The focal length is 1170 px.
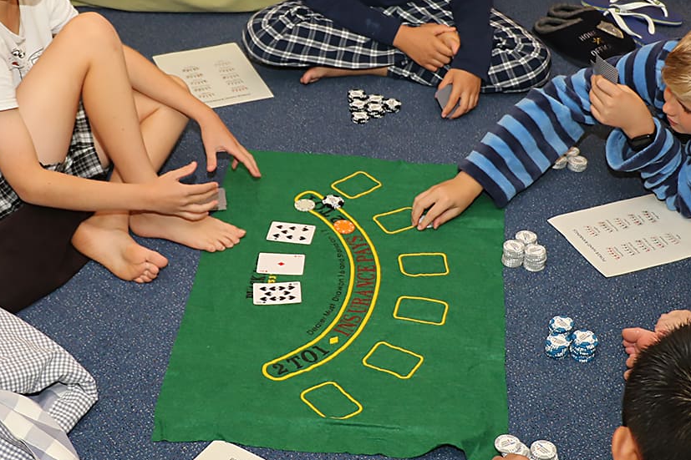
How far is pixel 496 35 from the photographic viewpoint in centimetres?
327

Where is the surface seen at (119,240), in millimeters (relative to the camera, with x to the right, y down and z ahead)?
(-503, 23, 2603)

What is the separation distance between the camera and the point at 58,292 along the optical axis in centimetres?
256

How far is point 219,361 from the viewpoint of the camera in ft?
7.73

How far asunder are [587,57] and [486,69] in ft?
1.30

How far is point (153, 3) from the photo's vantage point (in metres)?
3.63

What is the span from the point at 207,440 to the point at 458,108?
1292mm

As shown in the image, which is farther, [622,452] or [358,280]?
[358,280]

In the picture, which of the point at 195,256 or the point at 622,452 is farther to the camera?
the point at 195,256

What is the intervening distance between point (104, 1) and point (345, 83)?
89cm

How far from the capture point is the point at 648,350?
1475 mm

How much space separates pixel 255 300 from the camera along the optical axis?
98.6 inches

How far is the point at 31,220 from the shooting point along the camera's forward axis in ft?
8.31

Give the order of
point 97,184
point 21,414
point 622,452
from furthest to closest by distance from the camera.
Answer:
point 97,184 → point 21,414 → point 622,452

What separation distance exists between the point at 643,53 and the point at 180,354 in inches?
48.7

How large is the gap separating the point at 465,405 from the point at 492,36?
4.31ft

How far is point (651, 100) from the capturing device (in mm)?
2668

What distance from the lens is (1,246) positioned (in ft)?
8.18

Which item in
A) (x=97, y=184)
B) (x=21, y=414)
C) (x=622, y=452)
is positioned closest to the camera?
(x=622, y=452)

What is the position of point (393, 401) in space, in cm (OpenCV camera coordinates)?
(9, 33, 226)

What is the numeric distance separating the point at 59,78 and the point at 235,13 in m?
1.27

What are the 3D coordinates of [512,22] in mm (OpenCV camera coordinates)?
(479, -596, 3367)
